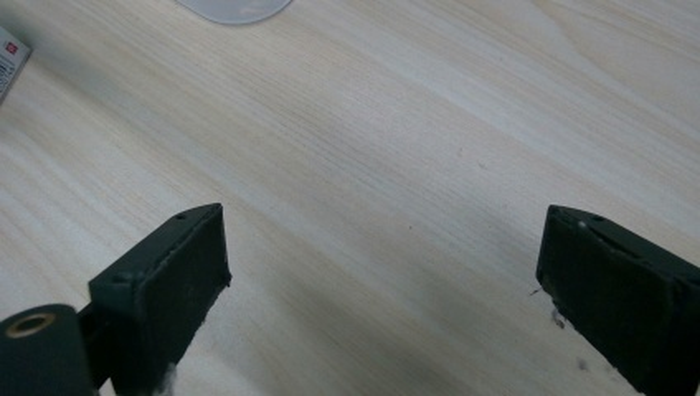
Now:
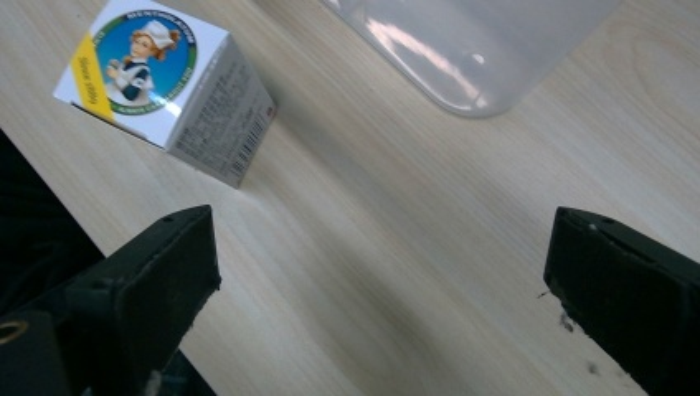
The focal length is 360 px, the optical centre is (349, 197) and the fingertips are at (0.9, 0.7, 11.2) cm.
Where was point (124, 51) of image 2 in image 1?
out of view
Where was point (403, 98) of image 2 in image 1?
[171, 20]
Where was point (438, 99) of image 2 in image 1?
[206, 14]
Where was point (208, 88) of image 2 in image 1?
out of view
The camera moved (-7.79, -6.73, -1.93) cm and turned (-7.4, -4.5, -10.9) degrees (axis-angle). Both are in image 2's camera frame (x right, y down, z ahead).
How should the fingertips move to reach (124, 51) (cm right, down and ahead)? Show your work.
Same point in image 1: out of view, so can't triangulate
Depth by eye ≈ 11.8 cm
Right of the camera = (x - centre x) * depth / focal length = (124 - 349) * 11.8 / 360 = -7.4 cm
Down from the camera = (y - centre y) * depth / focal length = (51 - 197) * 11.8 / 360 = -4.8 cm
From the fingertips = (right, down, depth) - fingertips = (-7.4, -4.8, 11.8) - (0.9, 0.7, 11.2) = (-8.3, -5.5, 0.6) cm
Would the fingertips close on that exact spot? no
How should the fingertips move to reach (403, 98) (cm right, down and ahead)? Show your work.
Same point in image 1: (171, 20)
Lens distortion: small
Corrected for the turn = (171, 20) rotated by (7.4, 4.5, 10.9) degrees = (234, -65)
Shift in x = 234 - 403 = -169 px
Pixels from centre = 234 - 349 = -115 px
Depth = (focal length * move right - pixels from centre * move ahead) / shift = (360 * (-7.79) - (-115) * (-1.93)) / (-169) = (-2804.4 - 221.95) / (-169) = -3026.35 / (-169) = 17.9 cm
Right of the camera = (x - centre x) * depth / focal length = (403 - 349) * 17.9 / 360 = 2.7 cm
Down from the camera = (y - centre y) * depth / focal length = (98 - 197) * 17.9 / 360 = -4.9 cm
From the fingertips = (right, down, depth) - fingertips = (2.7, -4.9, 17.9) - (0.9, 0.7, 11.2) = (1.8, -5.6, 6.7) cm
Would the fingertips close on that exact spot? no
